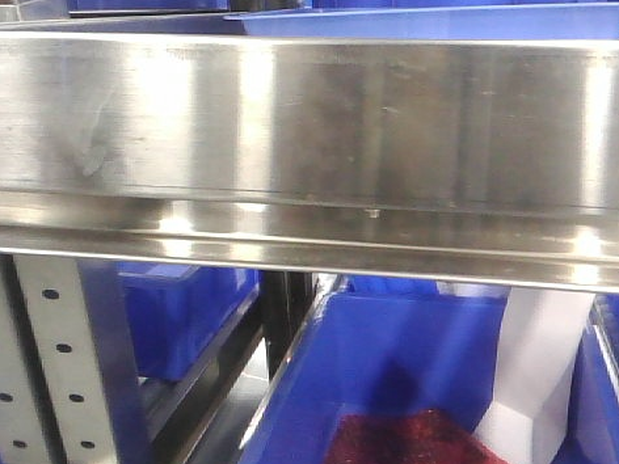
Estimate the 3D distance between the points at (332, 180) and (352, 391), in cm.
72.6
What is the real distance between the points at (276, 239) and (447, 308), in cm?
59.8
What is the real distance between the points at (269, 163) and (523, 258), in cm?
12.2
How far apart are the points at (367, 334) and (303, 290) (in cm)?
41.7
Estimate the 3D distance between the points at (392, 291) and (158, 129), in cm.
68.1
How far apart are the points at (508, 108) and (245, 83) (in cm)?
10.4
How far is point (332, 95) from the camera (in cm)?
25.7
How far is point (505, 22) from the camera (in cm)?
48.0
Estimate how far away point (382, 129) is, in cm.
25.8
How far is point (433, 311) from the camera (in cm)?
87.3
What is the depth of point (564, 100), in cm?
24.3
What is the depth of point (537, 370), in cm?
82.8
